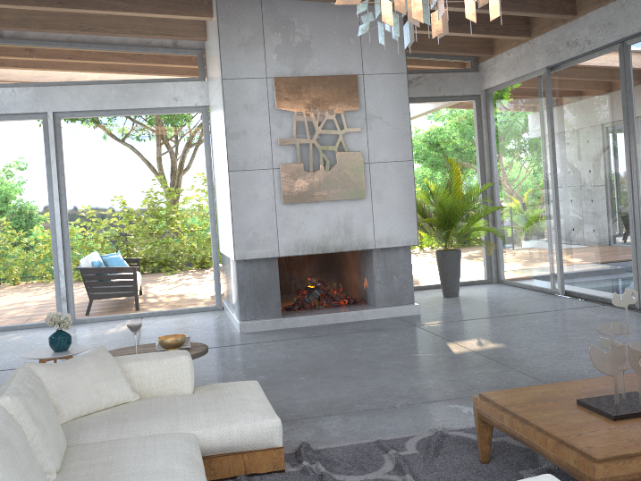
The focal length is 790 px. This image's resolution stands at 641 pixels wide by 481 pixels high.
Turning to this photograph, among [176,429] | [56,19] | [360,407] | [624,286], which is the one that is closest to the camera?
[176,429]

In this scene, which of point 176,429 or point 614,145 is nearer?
point 176,429

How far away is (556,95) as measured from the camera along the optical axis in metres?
9.32

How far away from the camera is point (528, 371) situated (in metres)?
5.73

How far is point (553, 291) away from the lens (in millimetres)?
9624

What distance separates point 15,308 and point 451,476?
7687 mm

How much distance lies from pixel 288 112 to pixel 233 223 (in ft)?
4.35

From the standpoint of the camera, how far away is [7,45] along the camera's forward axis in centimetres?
988

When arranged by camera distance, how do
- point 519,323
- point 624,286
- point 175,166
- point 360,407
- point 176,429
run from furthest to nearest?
point 175,166, point 624,286, point 519,323, point 360,407, point 176,429

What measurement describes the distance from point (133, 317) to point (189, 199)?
1.67 m

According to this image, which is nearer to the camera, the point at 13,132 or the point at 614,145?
the point at 614,145

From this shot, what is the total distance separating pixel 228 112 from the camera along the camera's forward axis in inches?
328

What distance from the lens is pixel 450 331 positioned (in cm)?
762

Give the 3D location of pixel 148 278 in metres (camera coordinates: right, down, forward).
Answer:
(-2.21, 0.49, 10.32)

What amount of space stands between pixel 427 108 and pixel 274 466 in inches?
309

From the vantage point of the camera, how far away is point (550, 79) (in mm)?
9331

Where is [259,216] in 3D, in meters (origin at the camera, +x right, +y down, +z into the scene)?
(-0.64, -0.25, 8.42)

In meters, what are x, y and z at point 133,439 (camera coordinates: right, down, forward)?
(-0.84, 0.89, 3.62)

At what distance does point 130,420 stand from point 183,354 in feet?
2.25

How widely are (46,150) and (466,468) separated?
7.74 metres

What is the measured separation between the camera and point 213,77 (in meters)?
9.32

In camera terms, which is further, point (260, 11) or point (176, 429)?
point (260, 11)

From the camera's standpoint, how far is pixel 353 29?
8.55 meters
